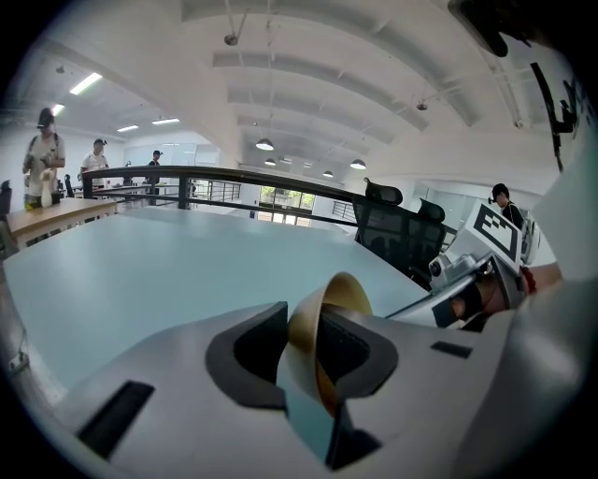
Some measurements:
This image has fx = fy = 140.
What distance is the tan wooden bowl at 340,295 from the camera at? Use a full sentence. Seen from the camera, the tan wooden bowl at 340,295 lies at a depth of 14 cm.
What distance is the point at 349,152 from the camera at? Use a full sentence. Seen from the camera, the point at 349,152 lies at a depth of 532 cm.
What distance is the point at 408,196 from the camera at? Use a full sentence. Seen from the camera, the point at 408,196 lies at a depth of 420 cm.
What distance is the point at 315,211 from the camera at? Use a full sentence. Seen from the camera, the point at 315,211 lies at a depth of 762 cm.
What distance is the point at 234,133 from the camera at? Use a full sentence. Seen from the camera, the point at 234,133 lies at a depth of 427 cm.
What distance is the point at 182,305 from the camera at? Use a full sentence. Seen from the camera, the point at 182,305 lies at a depth of 16 cm.
